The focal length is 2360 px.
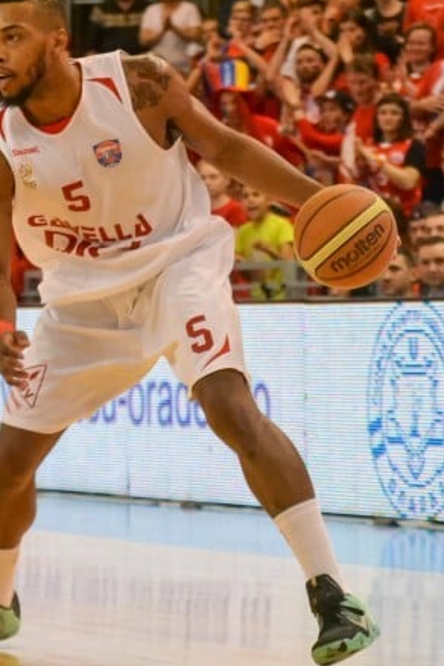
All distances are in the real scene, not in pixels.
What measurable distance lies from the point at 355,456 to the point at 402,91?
12.7ft

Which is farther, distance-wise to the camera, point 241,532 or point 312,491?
point 241,532

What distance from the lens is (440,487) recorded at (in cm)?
1297

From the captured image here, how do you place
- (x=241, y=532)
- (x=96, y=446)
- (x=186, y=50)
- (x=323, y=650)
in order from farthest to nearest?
(x=186, y=50) > (x=96, y=446) > (x=241, y=532) > (x=323, y=650)

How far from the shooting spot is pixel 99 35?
2265 cm

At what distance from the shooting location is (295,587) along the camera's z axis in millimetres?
9760

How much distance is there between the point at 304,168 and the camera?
1729 centimetres

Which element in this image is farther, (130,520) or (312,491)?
(130,520)

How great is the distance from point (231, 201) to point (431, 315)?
3470mm

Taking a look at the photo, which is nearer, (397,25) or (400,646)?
(400,646)

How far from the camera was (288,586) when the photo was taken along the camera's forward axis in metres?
9.83

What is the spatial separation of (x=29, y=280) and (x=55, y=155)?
10.5 metres

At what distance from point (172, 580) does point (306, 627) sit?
1808 mm

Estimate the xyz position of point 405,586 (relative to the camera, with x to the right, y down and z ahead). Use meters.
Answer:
(0.76, 1.05, 9.80)

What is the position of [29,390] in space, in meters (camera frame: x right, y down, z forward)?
(-0.61, 0.18, 7.41)

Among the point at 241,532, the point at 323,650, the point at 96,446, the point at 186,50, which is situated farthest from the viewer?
the point at 186,50

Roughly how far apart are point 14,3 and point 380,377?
637 cm

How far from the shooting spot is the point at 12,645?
25.6 ft

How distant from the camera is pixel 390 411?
43.2ft

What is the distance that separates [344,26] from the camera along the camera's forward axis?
17550 millimetres

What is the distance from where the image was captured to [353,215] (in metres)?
7.41

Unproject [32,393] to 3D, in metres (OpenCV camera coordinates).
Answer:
(-0.60, 0.19, 7.41)

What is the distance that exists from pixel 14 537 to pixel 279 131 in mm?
10177
